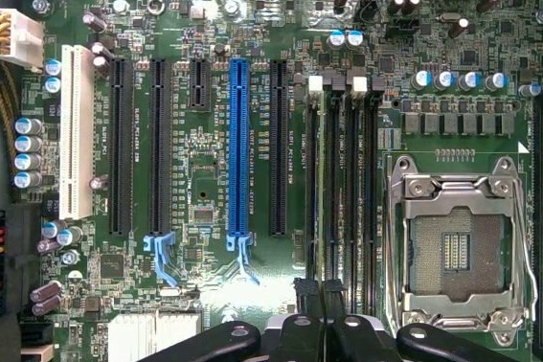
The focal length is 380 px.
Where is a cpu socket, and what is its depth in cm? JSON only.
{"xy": [460, 276], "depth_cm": 20.0}
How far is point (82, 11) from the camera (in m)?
0.20
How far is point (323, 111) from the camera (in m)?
0.20
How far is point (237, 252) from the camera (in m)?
0.20
